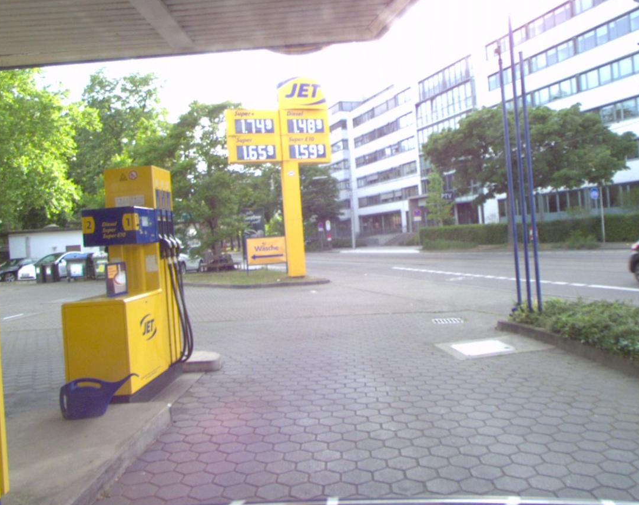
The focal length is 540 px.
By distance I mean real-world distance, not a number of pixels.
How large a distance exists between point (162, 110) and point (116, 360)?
61.7 meters

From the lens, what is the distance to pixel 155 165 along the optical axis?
26.4 metres

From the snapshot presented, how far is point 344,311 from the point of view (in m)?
12.7

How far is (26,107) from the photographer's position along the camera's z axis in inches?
1496

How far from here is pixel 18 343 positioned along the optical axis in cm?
1077

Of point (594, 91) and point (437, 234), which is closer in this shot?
point (594, 91)

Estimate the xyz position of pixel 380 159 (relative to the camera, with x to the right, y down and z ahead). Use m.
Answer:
(8.90, -13.14, 75.25)

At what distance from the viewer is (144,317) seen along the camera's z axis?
5.26 m

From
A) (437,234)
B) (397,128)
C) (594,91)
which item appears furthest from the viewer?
(397,128)

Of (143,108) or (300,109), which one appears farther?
(143,108)

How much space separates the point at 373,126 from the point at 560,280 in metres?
63.3

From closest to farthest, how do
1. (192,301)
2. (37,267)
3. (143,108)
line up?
(192,301)
(37,267)
(143,108)

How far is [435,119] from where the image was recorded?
61.1 metres

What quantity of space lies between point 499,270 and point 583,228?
1633cm

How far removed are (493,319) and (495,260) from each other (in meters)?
17.5

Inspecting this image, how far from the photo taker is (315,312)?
1287 cm

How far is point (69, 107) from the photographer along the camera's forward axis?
36578mm

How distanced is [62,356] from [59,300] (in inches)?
656

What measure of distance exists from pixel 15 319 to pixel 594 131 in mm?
29532

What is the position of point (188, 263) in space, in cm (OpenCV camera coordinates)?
(-717, 56, 3009)

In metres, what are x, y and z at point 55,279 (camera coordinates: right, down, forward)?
(-13.37, 1.33, 27.84)

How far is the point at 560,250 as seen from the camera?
30341 millimetres
